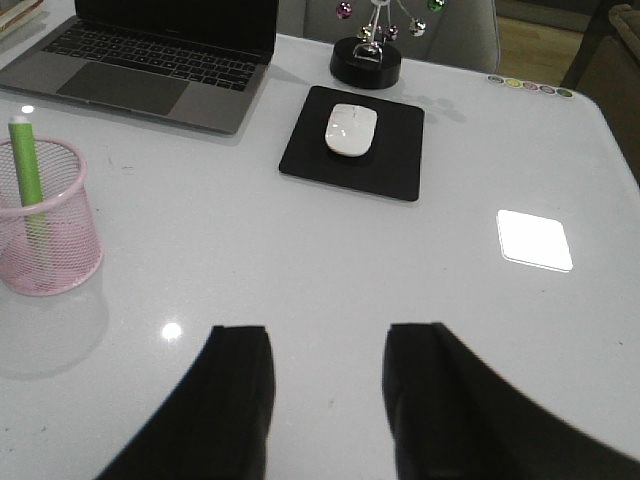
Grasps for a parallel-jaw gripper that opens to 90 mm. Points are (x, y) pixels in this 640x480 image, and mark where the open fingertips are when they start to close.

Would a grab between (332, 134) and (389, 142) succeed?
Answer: No

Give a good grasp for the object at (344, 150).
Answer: [[318, 130], [379, 143]]

